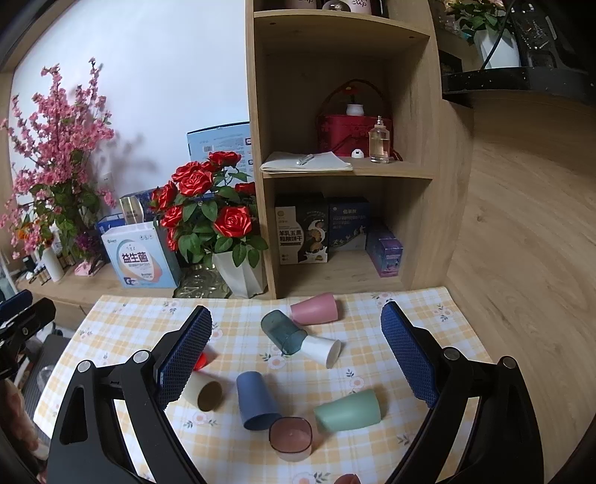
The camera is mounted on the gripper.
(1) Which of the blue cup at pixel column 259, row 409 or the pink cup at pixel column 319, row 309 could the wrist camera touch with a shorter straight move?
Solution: The blue cup.
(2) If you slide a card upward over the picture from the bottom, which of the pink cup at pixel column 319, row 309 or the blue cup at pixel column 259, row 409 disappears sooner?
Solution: The blue cup.
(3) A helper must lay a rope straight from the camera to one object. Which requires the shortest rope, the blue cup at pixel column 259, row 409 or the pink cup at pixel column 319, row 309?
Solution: The blue cup.
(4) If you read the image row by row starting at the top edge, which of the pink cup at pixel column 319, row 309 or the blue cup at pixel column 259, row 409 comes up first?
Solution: The pink cup.
